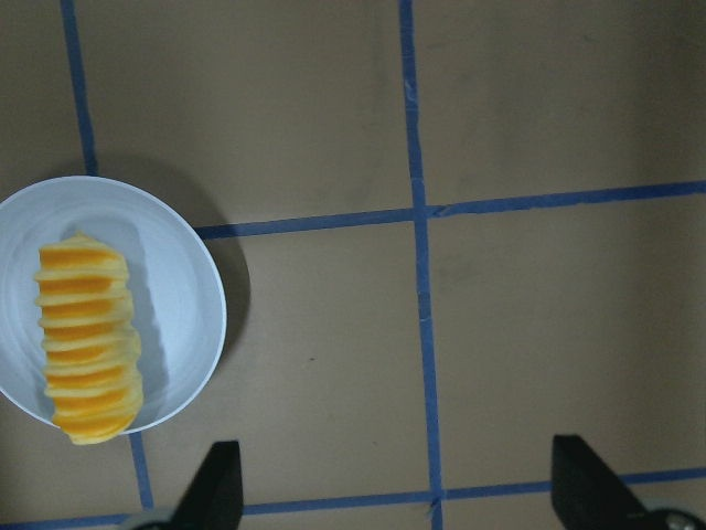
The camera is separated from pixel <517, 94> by 37.5 cm.
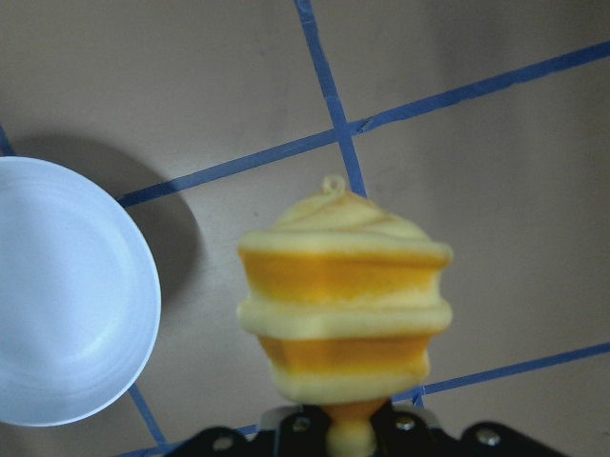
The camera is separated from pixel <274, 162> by 32.8 cm.
